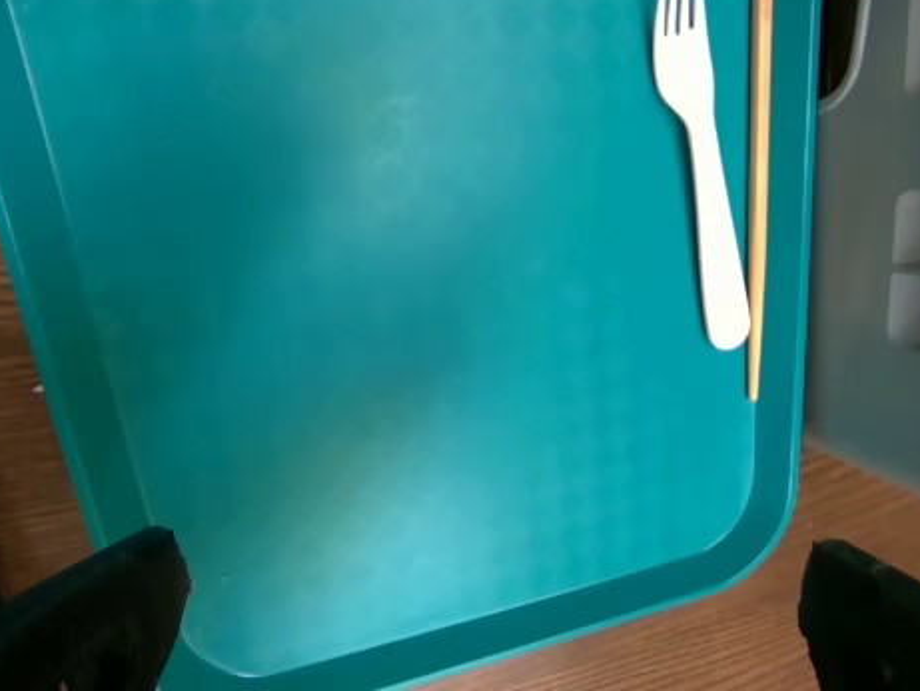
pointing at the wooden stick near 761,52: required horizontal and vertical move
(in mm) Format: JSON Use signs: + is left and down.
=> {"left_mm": -110, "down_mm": -59}
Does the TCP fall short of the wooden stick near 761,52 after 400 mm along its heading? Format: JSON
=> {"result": false}
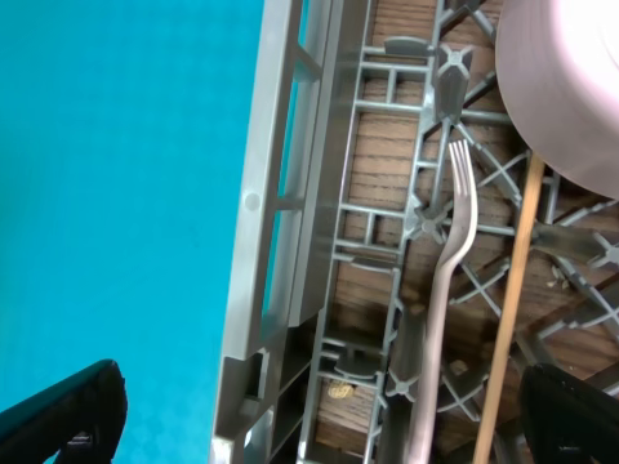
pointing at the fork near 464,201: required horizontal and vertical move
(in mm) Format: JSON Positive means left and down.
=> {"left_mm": -61, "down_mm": -7}
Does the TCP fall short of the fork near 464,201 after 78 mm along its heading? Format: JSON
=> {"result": true}
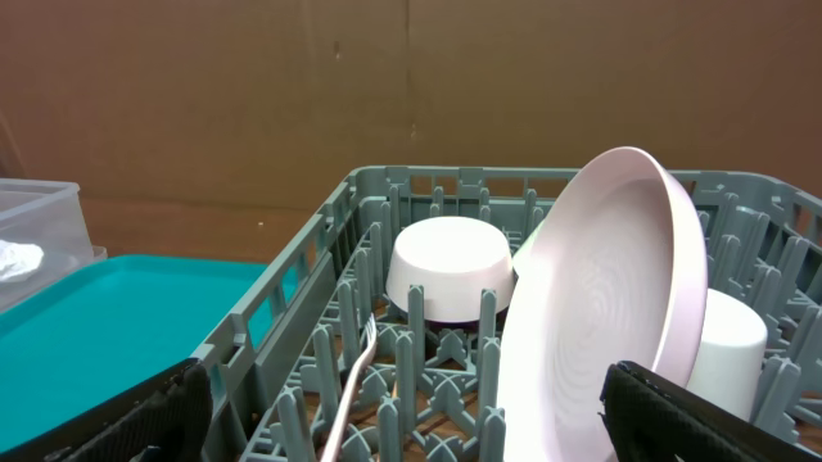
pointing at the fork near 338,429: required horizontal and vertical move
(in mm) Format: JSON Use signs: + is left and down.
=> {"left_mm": 43, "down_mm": 147}
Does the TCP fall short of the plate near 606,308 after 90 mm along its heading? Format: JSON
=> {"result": true}
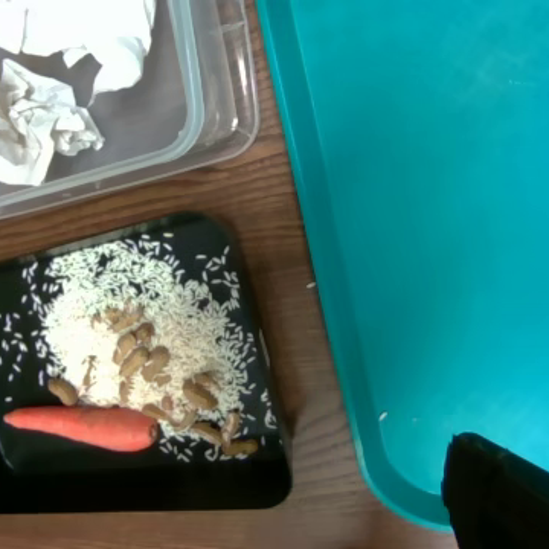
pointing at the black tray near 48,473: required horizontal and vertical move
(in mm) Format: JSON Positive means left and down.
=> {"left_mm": 133, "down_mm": 250}
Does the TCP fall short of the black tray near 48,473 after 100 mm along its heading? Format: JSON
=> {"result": true}
